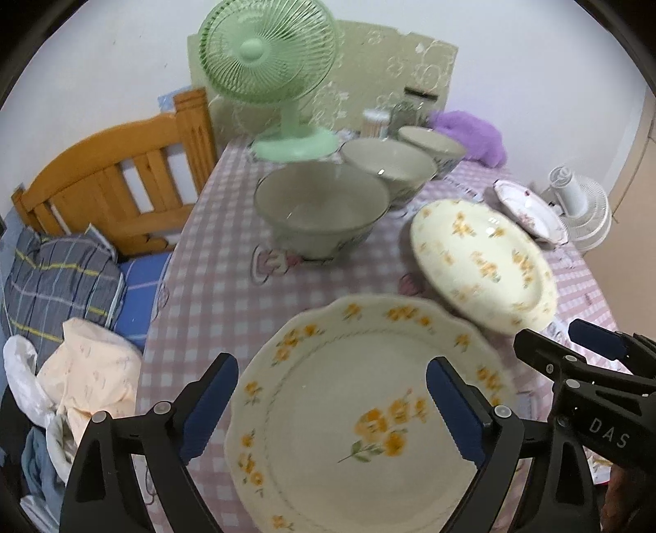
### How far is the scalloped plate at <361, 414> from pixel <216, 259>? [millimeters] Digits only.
216

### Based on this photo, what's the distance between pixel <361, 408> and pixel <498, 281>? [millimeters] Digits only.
222

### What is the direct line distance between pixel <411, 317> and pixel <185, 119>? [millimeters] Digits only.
582

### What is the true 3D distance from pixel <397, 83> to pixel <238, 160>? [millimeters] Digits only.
394

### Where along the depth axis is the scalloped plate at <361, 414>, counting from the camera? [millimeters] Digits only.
169

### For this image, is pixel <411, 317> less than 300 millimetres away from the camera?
yes

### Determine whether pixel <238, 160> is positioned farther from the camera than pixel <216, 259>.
yes

